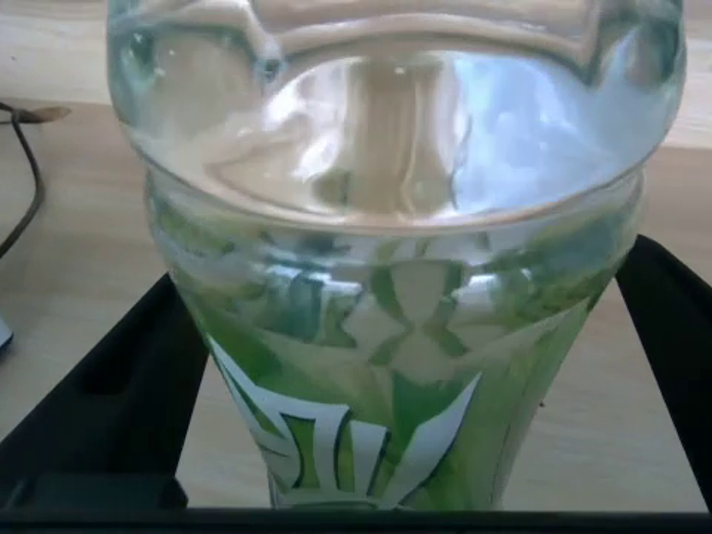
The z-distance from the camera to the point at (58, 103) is 573 mm.
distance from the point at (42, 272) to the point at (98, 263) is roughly 34 mm
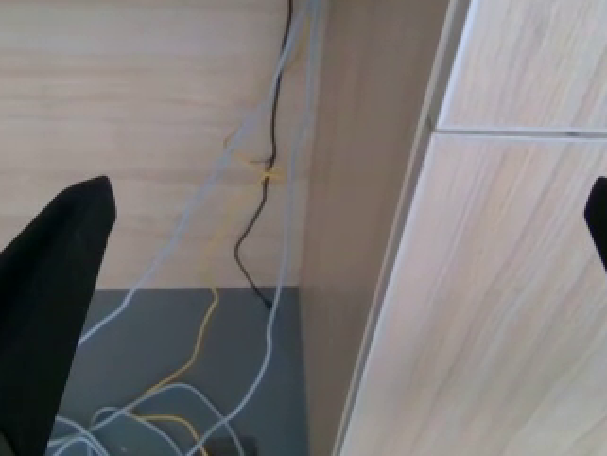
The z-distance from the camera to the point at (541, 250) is 512 mm.
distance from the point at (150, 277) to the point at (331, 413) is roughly 616 mm
